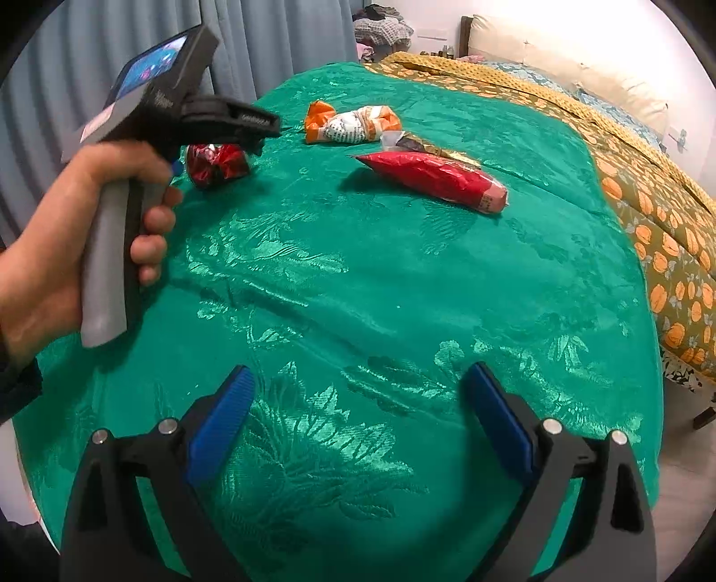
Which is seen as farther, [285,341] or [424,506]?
[285,341]

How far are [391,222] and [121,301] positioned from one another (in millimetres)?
170

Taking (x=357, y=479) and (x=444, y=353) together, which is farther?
(x=444, y=353)

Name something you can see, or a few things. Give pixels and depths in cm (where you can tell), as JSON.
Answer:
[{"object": "small crumpled wrapper", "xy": [415, 143], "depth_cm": 19.6}, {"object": "long red packet", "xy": [434, 178], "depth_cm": 18.3}, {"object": "orange-and-white wrapper", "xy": [353, 122], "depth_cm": 24.9}, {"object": "orange-patterned quilt", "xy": [662, 215]}]

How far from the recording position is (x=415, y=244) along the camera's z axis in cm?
16.3

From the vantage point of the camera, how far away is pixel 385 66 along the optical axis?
0.645 m

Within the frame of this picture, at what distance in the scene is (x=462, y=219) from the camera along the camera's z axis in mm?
180

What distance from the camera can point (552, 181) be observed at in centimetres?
22.8

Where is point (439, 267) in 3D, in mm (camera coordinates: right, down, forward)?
(46, -16, 150)

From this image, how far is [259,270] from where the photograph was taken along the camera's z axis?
0.153m

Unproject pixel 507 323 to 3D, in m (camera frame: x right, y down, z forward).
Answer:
(0.076, 0.014, 0.125)

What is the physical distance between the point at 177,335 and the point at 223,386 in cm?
5.9

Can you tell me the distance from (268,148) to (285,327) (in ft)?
0.800

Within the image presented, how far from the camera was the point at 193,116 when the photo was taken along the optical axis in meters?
0.107

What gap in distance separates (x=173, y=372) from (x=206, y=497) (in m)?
0.064

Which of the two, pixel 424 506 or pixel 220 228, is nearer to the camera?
pixel 424 506

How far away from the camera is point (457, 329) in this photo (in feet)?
0.406

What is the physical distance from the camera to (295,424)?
0.325ft
